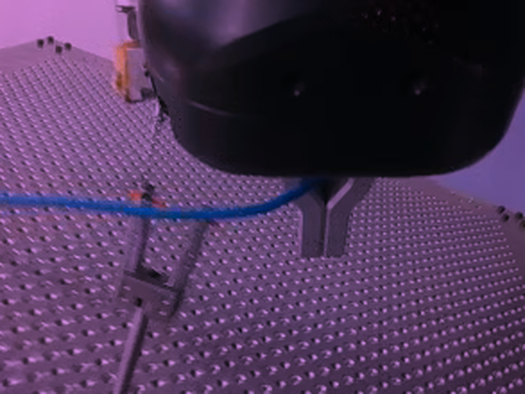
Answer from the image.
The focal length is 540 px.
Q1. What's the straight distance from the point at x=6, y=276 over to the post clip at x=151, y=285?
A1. About 20.7 cm

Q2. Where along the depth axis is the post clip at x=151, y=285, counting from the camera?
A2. About 25.5 cm

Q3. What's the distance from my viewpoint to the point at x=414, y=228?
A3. About 70.8 cm

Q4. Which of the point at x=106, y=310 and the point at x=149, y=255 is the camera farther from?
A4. The point at x=149, y=255

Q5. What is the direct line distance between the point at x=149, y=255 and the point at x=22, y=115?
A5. About 28.0 cm

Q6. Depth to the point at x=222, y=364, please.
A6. About 39.5 cm

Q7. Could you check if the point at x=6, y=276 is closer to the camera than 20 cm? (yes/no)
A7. No

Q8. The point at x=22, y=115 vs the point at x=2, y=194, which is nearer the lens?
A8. The point at x=2, y=194

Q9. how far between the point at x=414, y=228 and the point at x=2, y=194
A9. About 48.2 cm

